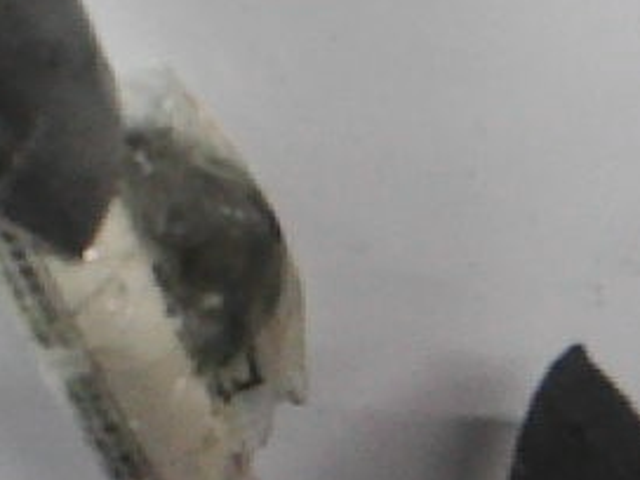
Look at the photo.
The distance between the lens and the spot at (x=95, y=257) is 10.4 cm.
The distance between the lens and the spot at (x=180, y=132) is 12.2 cm.
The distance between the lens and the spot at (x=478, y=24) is 12.2 cm.
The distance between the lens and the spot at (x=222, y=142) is 12.6 cm.
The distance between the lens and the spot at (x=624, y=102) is 12.4 cm.
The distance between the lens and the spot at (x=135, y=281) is 10.8 cm.
